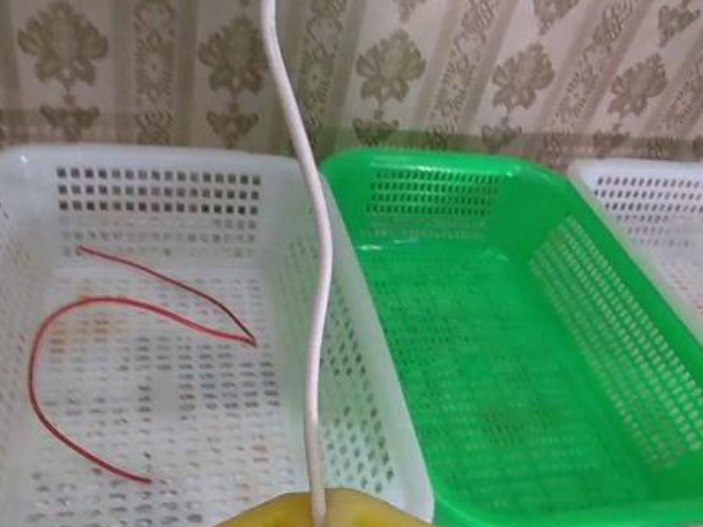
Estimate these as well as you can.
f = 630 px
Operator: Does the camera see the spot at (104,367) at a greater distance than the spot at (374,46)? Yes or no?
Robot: no
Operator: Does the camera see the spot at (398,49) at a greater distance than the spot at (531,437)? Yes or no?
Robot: yes
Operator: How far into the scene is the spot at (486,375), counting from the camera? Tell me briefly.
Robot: Estimated at 54 centimeters.
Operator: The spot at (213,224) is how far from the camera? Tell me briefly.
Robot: Maybe 55 centimeters.
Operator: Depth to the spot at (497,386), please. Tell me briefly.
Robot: Somewhere near 54 centimeters.
